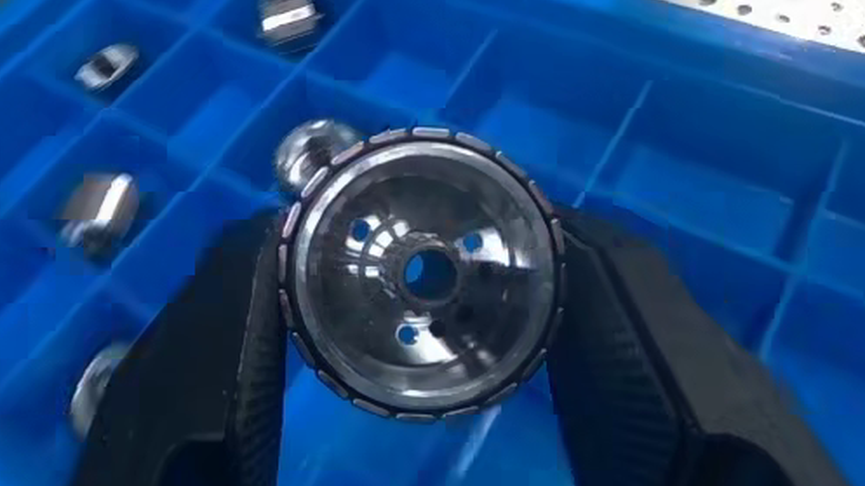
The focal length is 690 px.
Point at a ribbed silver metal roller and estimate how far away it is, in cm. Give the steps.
Position in the image: (422, 243)
Edges: (421, 128), (421, 420)
Size in the image = 420 - 128 = 292 px
Actual size ≈ 3.9 cm
Depth = focal length · actual size / size in the image = 690 · 3.9 / 292 = 9.2 cm
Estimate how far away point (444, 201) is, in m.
0.094
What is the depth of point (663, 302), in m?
0.071
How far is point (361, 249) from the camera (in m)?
0.096
